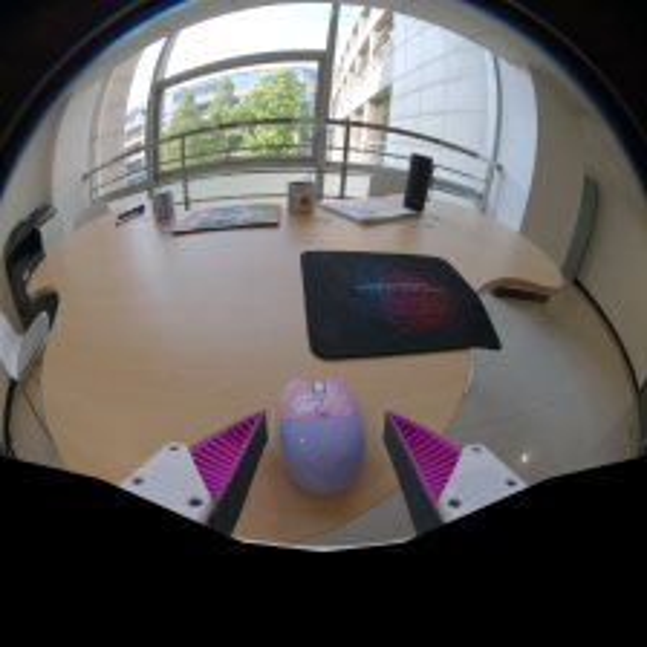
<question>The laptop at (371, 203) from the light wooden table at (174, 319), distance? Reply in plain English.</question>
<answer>The real-world distance between the laptop at (371, 203) and the light wooden table at (174, 319) is approximately 68.6 cm.</answer>
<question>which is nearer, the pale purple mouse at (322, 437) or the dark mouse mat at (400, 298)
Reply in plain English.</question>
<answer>When the pale purple mouse at (322, 437) and the dark mouse mat at (400, 298) are compared by distance to the camera, the closer is the pale purple mouse.</answer>
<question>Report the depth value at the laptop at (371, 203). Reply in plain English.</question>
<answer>From where the picture was taken, the laptop at (371, 203) is about 74.3 cm away.</answer>
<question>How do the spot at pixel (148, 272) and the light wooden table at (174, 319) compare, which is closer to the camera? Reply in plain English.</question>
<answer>Checking the spot at pixel (148, 272) against the light wooden table at (174, 319), the one with less depth is the light wooden table at (174, 319).</answer>
